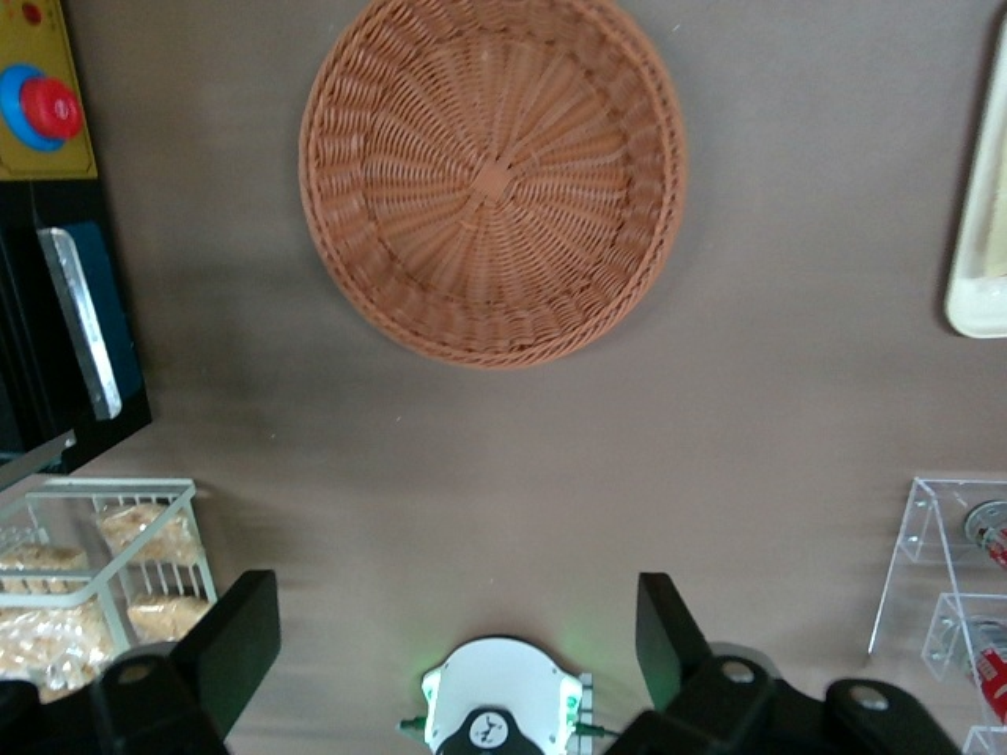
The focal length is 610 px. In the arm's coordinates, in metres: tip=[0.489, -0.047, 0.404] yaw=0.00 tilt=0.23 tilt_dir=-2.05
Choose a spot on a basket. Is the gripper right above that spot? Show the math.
Basket: pixel (491, 176)
Spot straight below the gripper: (539, 283)
Offset right in the picture: about -0.039 m
Offset up in the picture: about 0.088 m
Picture right, in the arm's axes = (cos(yaw), sin(yaw)) = (cos(0.00), sin(0.00)) = (1.000, 0.000)
Picture up, in the arm's axes = (-sin(yaw), cos(yaw)) = (0.000, 1.000)
Move = offset right * picture right + offset up * picture up = -0.039 * (1.000, 0.000) + 0.088 * (0.000, 1.000) = (-0.039, 0.088) m
Goal = tip + move = (0.489, -0.047) + (-0.039, 0.088) = (0.450, 0.041) m
Length of the move = sqrt((-0.039)^2 + 0.088^2) = 0.096 m
Lined up (within 0.02 m)? 0.096 >= 0.02, so no
